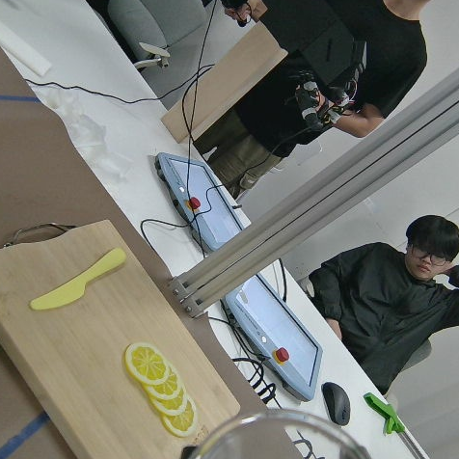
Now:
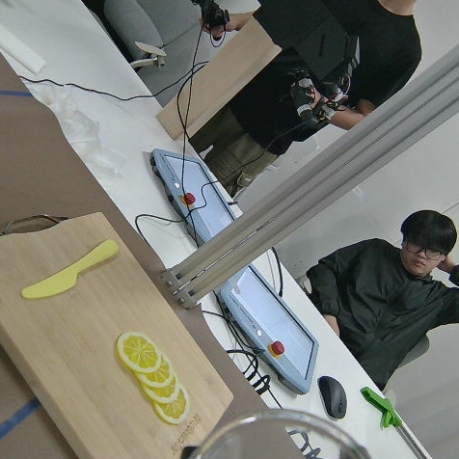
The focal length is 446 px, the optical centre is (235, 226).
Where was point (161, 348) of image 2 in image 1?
[169, 358]
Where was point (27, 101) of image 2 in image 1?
[34, 106]
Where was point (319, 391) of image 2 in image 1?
[323, 398]
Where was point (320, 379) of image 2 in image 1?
[324, 385]
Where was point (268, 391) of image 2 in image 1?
[273, 400]
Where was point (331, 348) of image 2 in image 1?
[334, 353]
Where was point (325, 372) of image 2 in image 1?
[329, 378]
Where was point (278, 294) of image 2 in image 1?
[282, 299]
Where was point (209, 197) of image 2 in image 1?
[214, 201]
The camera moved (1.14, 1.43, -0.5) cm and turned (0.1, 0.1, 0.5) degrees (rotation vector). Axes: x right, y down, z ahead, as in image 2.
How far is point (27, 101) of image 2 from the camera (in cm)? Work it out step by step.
Match in image 1: (34, 106)
Lens distortion: small
With the camera's turn undone = (34, 106) rotated by (-0.1, -0.1, -0.5) degrees = (32, 109)
Disparity in y = 109 - 101 = 8 px, too small to triangulate
Estimated depth: about 69.7 cm
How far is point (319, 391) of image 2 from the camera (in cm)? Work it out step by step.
Match in image 1: (323, 398)
Lens distortion: small
With the camera's turn undone = (323, 398) rotated by (-0.1, -0.1, -0.5) degrees = (324, 398)
Disparity in y = 398 - 391 = 7 px, too small to triangulate
Estimated depth: about 107.5 cm
